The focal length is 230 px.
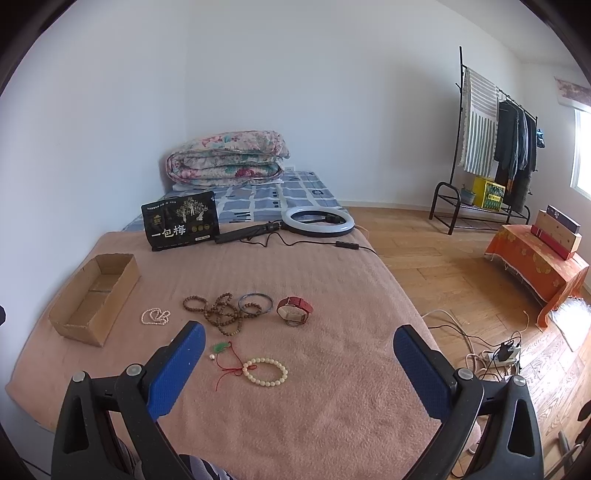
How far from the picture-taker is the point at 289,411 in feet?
0.810

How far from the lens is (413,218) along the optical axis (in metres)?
1.826

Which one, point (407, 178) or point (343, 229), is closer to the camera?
point (343, 229)

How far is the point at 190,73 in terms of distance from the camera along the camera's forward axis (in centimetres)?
130.3

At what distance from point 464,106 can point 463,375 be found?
7.768 feet

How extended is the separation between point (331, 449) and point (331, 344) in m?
0.183

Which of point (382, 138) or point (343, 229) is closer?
point (343, 229)

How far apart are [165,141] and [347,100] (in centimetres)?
138.2

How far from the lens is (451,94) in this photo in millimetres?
1465

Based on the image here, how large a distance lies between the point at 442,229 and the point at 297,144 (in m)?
1.393

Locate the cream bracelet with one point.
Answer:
[265,372]

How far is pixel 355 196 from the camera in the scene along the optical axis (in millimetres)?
1944

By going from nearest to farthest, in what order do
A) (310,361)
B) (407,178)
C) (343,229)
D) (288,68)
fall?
(310,361) < (343,229) < (288,68) < (407,178)

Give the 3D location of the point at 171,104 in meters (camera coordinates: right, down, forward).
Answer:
(-0.849, -0.953, 1.201)

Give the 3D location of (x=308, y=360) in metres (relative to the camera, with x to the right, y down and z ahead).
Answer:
(0.020, 0.192, 0.328)

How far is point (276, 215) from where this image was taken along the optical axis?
89.4 centimetres

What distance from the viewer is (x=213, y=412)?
0.771ft

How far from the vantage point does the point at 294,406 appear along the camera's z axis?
25.5 cm
